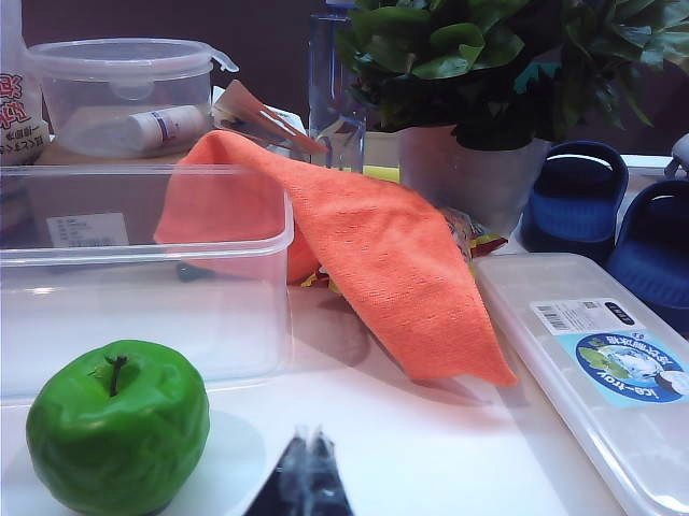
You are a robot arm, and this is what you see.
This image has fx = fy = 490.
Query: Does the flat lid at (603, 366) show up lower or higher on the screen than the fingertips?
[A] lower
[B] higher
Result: [B] higher
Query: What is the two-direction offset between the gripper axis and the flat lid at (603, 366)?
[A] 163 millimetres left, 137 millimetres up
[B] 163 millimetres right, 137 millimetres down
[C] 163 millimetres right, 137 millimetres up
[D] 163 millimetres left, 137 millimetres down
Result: [B] 163 millimetres right, 137 millimetres down
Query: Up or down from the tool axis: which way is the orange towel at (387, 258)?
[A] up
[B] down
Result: [B] down
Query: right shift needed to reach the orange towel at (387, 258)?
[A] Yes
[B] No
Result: [A] Yes
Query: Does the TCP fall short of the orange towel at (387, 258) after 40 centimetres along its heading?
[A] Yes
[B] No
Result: [B] No
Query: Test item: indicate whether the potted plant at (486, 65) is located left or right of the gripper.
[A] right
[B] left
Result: [A] right
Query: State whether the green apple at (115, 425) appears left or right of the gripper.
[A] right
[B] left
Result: [B] left
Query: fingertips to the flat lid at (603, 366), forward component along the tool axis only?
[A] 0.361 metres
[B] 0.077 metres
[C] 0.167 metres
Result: [C] 0.167 metres
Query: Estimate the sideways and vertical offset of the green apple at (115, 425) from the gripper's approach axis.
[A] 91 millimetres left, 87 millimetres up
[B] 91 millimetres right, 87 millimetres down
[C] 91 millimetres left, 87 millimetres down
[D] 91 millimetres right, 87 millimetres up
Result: [C] 91 millimetres left, 87 millimetres down
